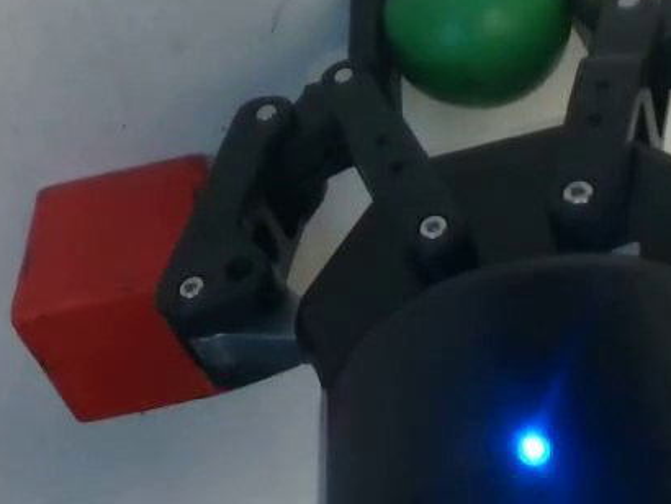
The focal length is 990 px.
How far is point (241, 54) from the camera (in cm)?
26.8
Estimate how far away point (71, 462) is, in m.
0.38
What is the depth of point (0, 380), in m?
0.35
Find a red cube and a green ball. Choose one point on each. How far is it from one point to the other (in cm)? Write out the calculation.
Red cube: pixel (105, 233), depth ≈ 27.0 cm
Green ball: pixel (475, 17), depth ≈ 22.1 cm
Gap across the image ≈ 10.8 cm
Depth gap = 27.0 − 22.1 = 4.9 cm
Total distance = √(gap across the image² + depth gap²) = √(10.8² + 4.9²) = 11.9 cm
